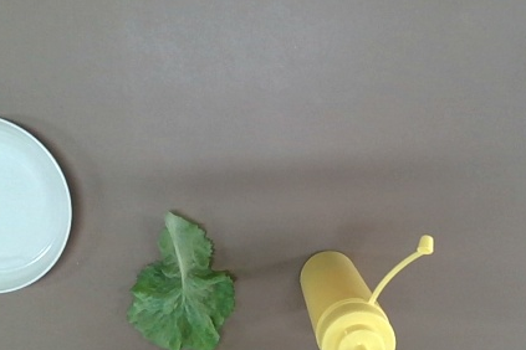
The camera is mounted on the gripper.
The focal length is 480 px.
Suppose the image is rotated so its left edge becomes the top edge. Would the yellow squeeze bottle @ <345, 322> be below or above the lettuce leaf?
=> below
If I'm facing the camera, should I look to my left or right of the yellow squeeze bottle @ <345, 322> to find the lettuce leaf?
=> right
